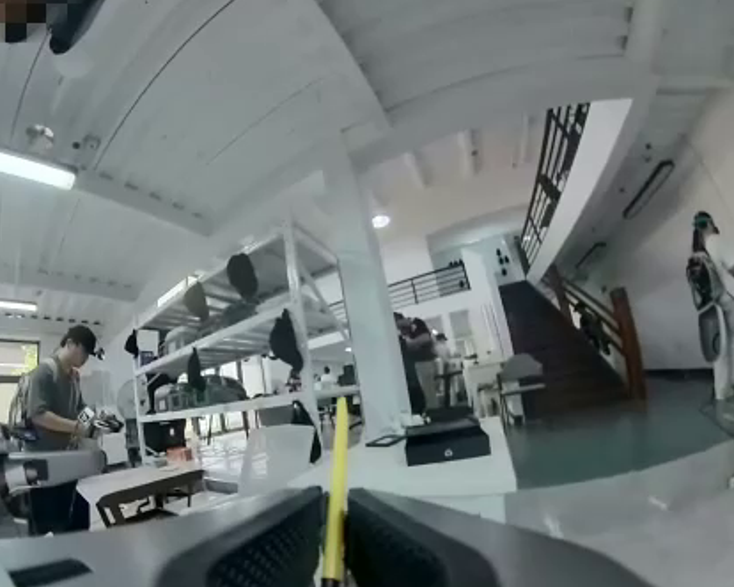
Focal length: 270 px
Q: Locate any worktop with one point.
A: 461,474
